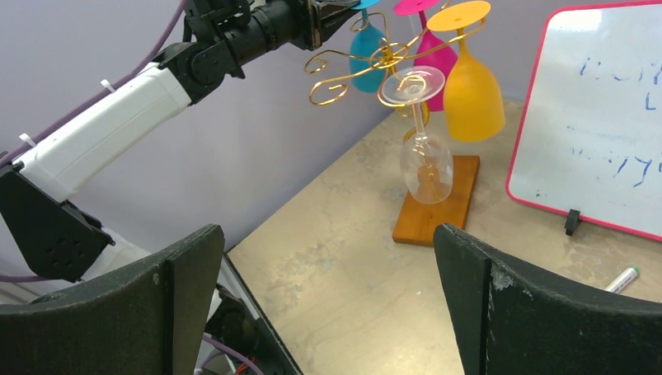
pixel (367, 343) vs pixel (82, 235) closest: pixel (82, 235)
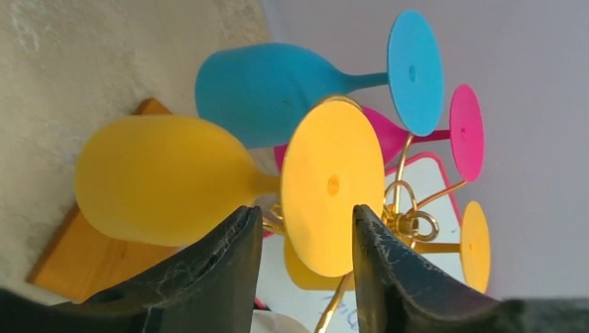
pixel (164, 287) vs pixel (135, 31) closest: pixel (164, 287)
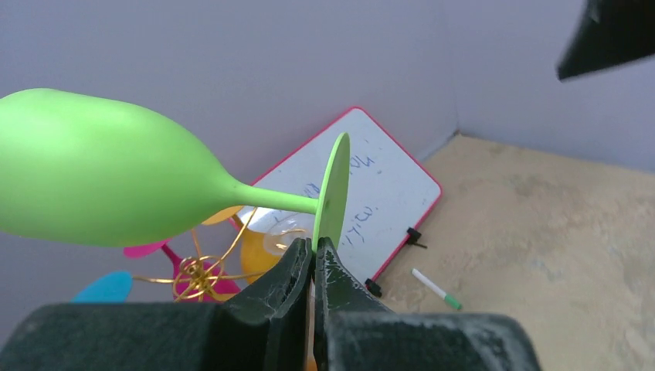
pixel (182, 204) vs pixel (503, 58) closest: pixel (182, 204)
